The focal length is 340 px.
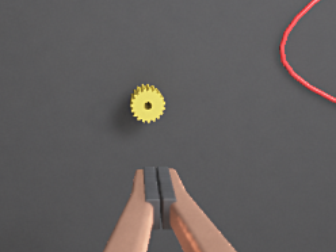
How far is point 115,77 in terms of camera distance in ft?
0.870

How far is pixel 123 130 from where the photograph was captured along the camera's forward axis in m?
0.279

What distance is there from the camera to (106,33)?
0.254 metres

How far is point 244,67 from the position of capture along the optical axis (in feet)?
0.913

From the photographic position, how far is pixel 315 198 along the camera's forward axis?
321mm

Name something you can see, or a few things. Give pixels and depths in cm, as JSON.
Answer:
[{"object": "gear", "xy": [147, 110], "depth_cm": 25.3}]

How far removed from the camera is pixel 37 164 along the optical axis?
27.6 centimetres
